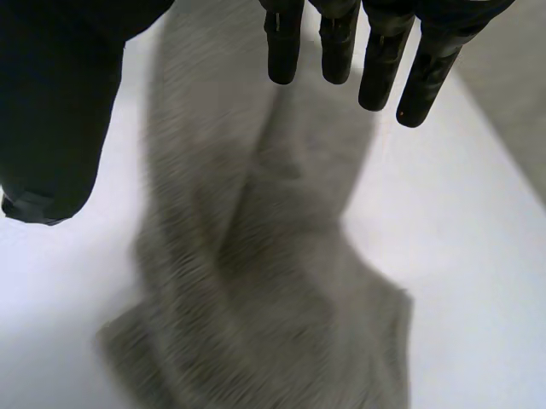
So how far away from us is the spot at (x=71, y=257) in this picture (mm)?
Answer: 210 mm
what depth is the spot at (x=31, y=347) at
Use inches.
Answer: 7.2 in
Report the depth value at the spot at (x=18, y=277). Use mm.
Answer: 196 mm
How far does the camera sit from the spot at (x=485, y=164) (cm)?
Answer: 56.1 cm
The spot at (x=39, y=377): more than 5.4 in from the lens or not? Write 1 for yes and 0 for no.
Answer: 1
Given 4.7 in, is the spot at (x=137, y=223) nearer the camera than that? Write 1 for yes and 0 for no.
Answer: 0
